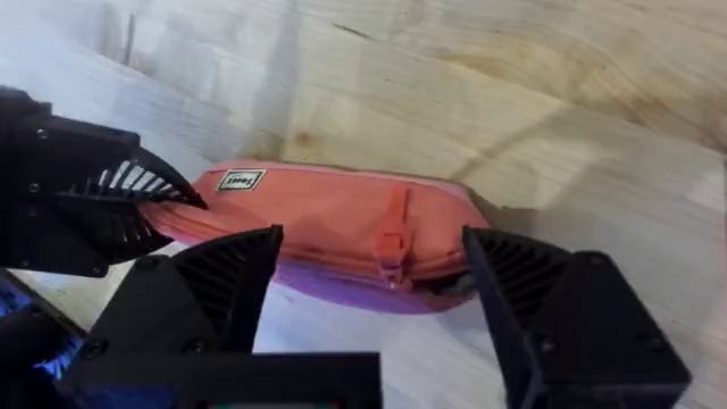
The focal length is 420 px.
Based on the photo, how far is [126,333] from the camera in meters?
0.115

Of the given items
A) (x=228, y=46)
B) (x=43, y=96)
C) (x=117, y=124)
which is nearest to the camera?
(x=228, y=46)

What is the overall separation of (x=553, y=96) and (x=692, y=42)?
6.9 centimetres

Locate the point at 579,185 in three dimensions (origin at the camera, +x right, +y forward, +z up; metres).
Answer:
(0.125, 0.246, 0.008)

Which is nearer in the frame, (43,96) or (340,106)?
(340,106)

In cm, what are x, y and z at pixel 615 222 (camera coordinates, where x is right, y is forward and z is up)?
(14.3, 24.1, -1.4)

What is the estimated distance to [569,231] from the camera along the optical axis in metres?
0.251

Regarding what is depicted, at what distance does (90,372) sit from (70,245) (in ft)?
0.577

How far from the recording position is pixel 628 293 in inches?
4.93

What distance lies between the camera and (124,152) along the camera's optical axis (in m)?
0.240

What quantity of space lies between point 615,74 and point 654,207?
7.8cm

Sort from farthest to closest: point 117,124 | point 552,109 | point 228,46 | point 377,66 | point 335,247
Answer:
1. point 117,124
2. point 228,46
3. point 377,66
4. point 552,109
5. point 335,247

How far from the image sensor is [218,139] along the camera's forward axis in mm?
349

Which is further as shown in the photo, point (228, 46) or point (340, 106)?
point (228, 46)

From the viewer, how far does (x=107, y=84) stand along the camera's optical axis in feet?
1.294

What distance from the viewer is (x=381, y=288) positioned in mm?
207

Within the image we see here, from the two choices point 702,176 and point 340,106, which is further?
point 340,106

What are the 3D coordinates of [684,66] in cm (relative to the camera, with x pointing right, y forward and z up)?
(16.7, 21.9, 7.0)

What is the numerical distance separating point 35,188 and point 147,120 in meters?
0.166

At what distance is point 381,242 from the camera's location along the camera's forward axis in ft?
0.656

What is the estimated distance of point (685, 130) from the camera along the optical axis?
22.3 centimetres

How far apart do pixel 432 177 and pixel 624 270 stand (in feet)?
0.413
